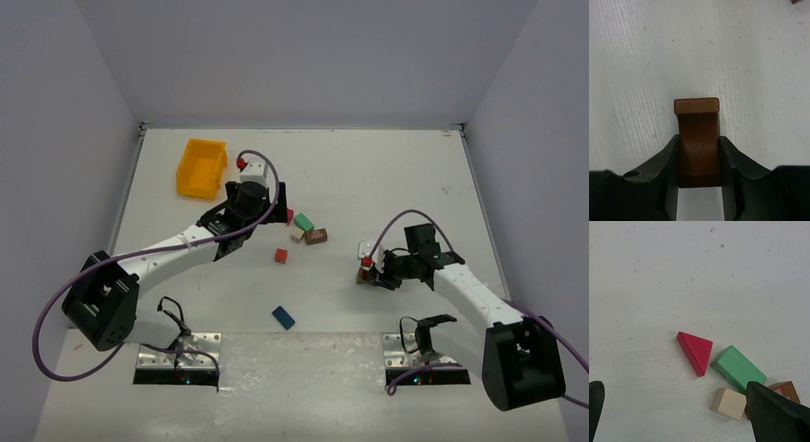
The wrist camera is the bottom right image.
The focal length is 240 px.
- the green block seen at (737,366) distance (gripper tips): 150 millimetres
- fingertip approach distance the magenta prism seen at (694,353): 106 millimetres
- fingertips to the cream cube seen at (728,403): 138 millimetres
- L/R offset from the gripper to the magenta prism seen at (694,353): 19 millimetres right
